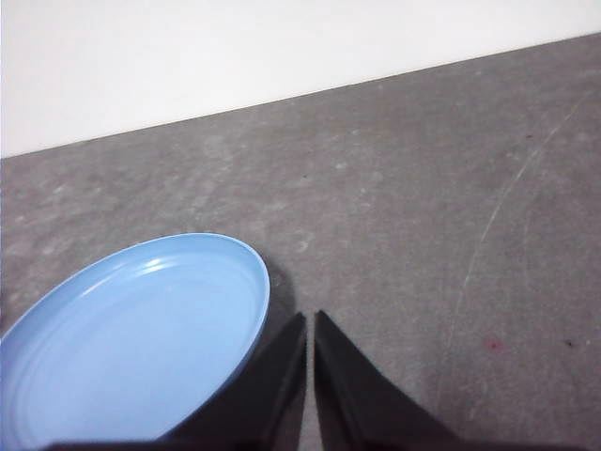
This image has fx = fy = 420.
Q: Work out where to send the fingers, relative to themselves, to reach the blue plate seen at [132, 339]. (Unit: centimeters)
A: About 12.7cm to the left, 11.6cm down and 15.2cm forward.
